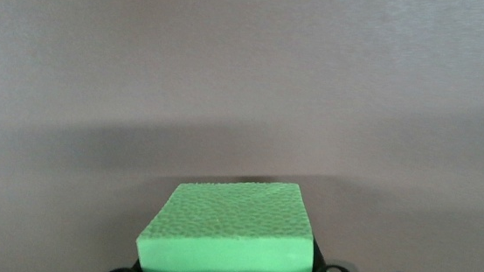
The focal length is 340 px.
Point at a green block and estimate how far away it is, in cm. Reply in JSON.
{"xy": [225, 251], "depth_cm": 11.4}
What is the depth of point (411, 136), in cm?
20.3
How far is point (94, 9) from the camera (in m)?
0.215
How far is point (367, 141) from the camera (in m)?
0.205
